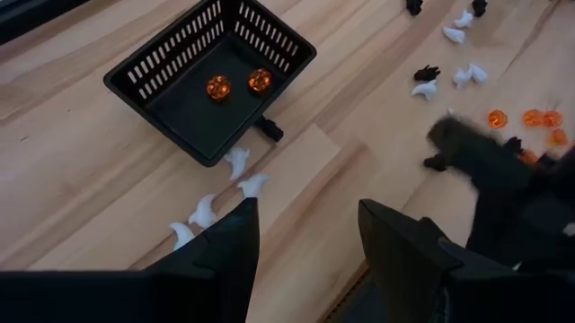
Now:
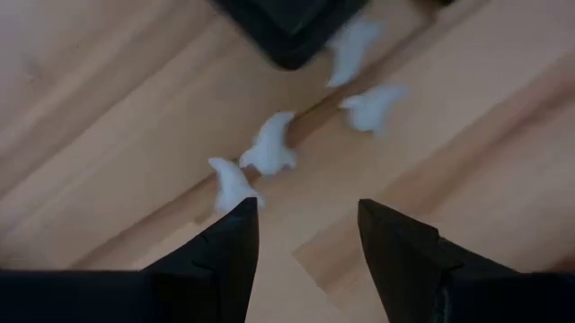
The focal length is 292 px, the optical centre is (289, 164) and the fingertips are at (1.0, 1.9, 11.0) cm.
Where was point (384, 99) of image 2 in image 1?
[260, 180]
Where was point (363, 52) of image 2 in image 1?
[245, 162]
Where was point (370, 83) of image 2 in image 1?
[251, 175]
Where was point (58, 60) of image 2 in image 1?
[80, 182]
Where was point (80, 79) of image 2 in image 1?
[92, 190]
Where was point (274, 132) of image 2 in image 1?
[206, 202]
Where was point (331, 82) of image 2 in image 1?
[232, 177]
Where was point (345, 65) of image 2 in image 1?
[237, 169]
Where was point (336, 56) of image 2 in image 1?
[232, 165]
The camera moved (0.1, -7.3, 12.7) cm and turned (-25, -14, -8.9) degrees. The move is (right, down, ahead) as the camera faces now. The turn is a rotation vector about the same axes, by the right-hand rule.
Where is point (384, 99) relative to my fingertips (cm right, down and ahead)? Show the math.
Same point in image 1: (260, 180)
Lens distortion: small
With the camera's turn undone = (260, 180) rotated by (25, 14, 8.9) degrees = (342, 47)
Shift in y = 47 - 99 = -52 px
Pixels from centre = 47 - 164 = -117 px
Depth = (focal length * move down - pixels from centre * move ahead) / shift = (292 * (-7.3) - (-117) * 12.7) / (-52) = (-2131.6 - (-1485.9)) / (-52) = -645.7 / (-52) = 12.4 cm
Right of the camera = (x - centre x) * depth / focal length = (384 - 289) * 12.4 / 292 = 4.0 cm
Down from the camera = (y - centre y) * depth / focal length = (99 - 164) * 12.4 / 292 = -2.8 cm
Offset = (right, down, depth) - fingertips = (4.0, -2.8, 12.4) - (1.0, 1.9, 11.0) = (3.0, -4.7, 1.4) cm
Is that point where the fingertips would close? no
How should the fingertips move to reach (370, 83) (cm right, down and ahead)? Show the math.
Same point in image 1: (251, 175)
Lens distortion: small
With the camera's turn undone = (251, 175) rotated by (25, 14, 8.9) degrees = (333, 40)
Shift in y = 40 - 83 = -43 px
Pixels from centre = 40 - 164 = -124 px
Depth = (focal length * move down - pixels from centre * move ahead) / shift = (292 * (-7.3) - (-124) * 12.7) / (-43) = (-2131.6 - (-1574.8)) / (-43) = -556.8 / (-43) = 12.9 cm
Right of the camera = (x - centre x) * depth / focal length = (370 - 289) * 12.9 / 292 = 3.6 cm
Down from the camera = (y - centre y) * depth / focal length = (83 - 164) * 12.9 / 292 = -3.6 cm
Offset = (right, down, depth) - fingertips = (3.6, -3.6, 12.9) - (1.0, 1.9, 11.0) = (2.6, -5.5, 1.9) cm
Is that point where the fingertips would close? no
